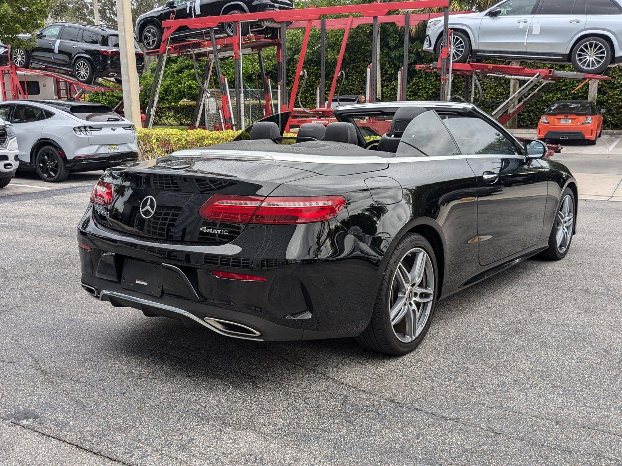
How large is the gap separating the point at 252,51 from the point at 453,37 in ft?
18.9

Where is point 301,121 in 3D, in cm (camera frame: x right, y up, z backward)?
(-21, 254, -1395)

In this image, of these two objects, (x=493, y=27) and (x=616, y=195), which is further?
(x=493, y=27)

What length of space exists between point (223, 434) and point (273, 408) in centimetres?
31

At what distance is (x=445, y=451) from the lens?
2.51 m

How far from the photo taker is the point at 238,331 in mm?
2941

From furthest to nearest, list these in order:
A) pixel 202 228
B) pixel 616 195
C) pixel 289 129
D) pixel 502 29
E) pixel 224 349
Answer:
pixel 502 29, pixel 289 129, pixel 616 195, pixel 224 349, pixel 202 228

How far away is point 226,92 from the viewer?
16219 mm

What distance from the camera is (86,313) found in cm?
423

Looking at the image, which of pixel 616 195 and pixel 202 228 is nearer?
pixel 202 228

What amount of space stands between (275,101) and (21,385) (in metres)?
19.7

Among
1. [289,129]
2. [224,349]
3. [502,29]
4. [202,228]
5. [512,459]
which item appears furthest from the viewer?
[502,29]

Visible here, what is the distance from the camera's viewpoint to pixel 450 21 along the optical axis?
15.6 metres

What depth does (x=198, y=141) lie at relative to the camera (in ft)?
43.3

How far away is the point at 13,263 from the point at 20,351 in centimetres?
235

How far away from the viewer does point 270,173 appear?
3.06 m

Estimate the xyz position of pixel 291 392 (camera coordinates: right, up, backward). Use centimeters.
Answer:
(-10, -79, -305)

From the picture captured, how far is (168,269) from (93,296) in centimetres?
65

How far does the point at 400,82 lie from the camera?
1571cm

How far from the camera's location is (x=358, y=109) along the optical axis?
4.92m

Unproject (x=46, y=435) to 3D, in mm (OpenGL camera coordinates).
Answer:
(-1135, -870, -2635)

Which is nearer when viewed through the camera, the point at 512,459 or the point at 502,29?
the point at 512,459

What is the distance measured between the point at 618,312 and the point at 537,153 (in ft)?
4.40
